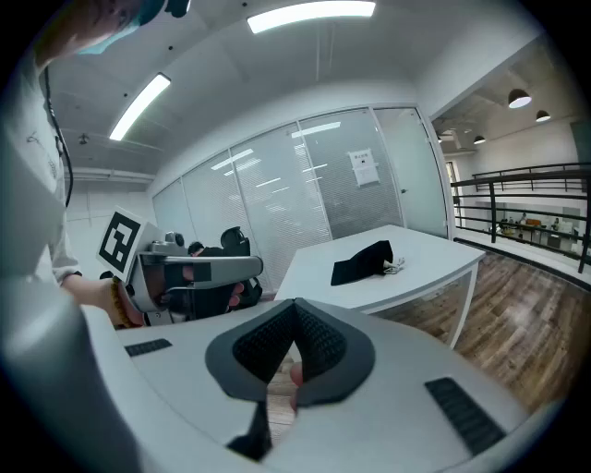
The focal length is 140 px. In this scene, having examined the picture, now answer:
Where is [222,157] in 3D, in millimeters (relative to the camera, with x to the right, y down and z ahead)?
(-1178, -1175, 1839)

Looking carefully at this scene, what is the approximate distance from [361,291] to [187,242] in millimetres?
2766

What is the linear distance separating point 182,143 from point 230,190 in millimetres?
1534

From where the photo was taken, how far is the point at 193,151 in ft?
6.153

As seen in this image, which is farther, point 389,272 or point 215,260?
point 389,272

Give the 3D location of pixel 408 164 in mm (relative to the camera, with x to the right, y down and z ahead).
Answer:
(1593, -1004, 1604)

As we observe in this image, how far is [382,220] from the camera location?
68.70 inches

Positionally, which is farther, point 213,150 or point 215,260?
point 213,150

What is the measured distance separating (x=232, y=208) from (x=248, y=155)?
2.638 feet

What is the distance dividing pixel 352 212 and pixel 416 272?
139.8cm

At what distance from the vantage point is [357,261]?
60.7cm

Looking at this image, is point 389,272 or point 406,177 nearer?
point 389,272

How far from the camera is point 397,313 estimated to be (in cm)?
106.6

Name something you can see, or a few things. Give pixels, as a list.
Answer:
- glass wall (305, 184)

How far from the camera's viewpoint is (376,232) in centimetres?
116.1

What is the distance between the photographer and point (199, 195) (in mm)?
1972

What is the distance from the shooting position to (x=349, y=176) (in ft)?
5.588

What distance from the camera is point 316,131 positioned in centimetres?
165.0
